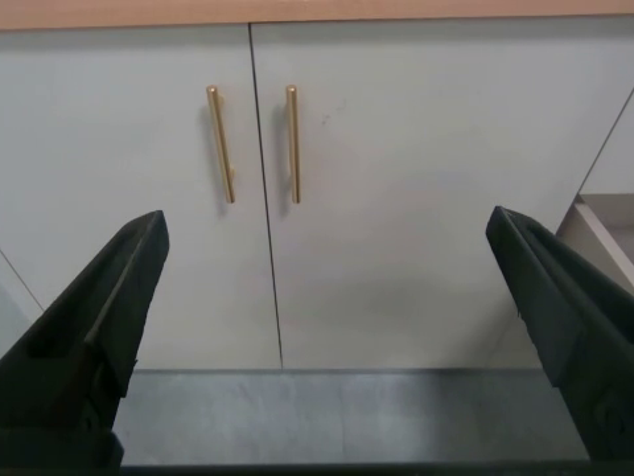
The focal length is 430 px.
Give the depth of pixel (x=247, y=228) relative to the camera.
~21.2 in
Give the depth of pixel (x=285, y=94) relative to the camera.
~16.5 in
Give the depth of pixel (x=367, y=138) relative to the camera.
~18.0 in
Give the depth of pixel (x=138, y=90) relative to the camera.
~16.1 in
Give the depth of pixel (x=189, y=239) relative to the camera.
~21.7 in
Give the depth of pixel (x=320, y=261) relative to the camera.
~23.1 in
